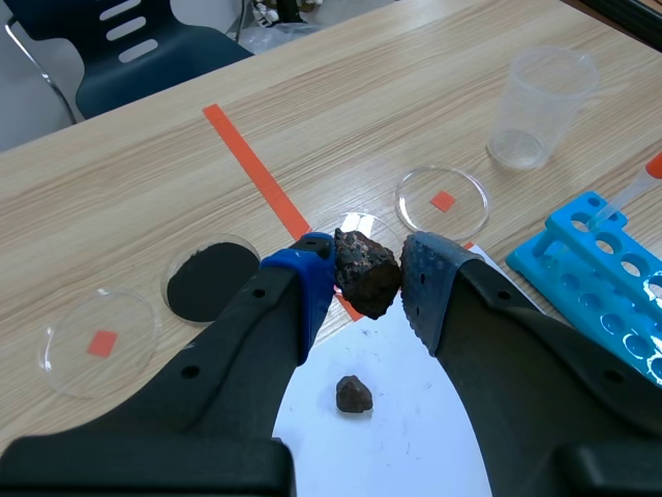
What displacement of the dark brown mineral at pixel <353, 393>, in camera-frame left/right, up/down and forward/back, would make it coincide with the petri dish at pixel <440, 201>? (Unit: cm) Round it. Right by 9 cm / up by 15 cm / forward by 12 cm
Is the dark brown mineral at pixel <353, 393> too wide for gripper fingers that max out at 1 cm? Yes
